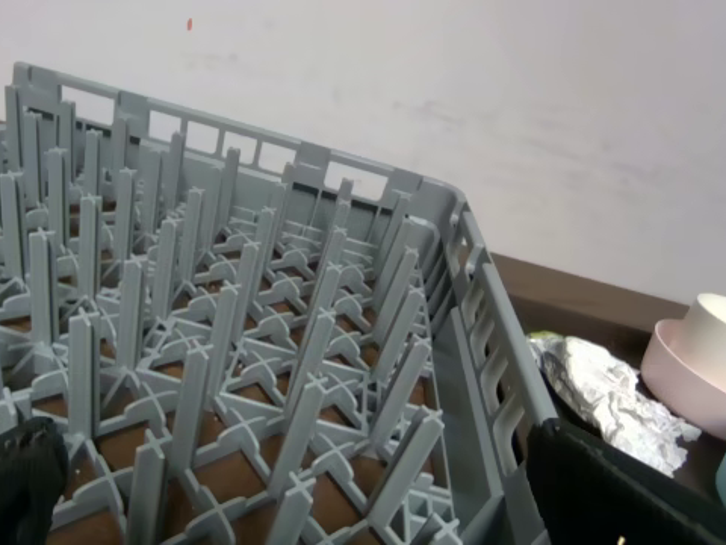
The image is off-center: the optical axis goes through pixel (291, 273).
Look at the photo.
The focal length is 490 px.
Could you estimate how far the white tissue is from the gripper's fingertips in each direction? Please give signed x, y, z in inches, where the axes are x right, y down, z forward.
(9.2, 1.9, 11.1)
